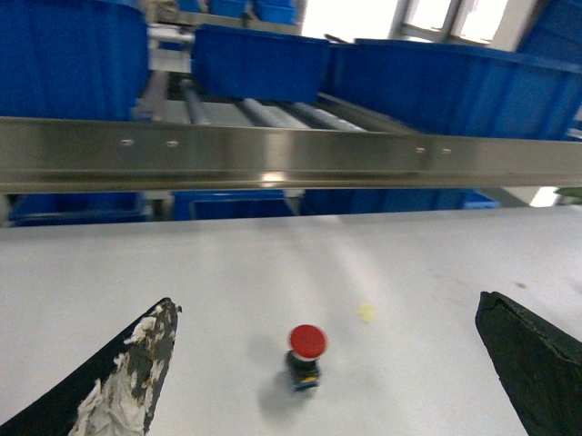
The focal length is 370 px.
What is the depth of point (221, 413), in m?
0.361
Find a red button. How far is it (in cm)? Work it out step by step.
Position in the image: (307, 341)
Edges: (289, 341), (326, 341)
Size in pixels = 326 − 289 = 37 px
Physical size ≈ 3.5 cm
Depth = focal length × physical size / size in pixels = 370 × 3.5 / 37 = 35.0 cm
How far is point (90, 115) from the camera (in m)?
0.465
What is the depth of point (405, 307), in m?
0.526
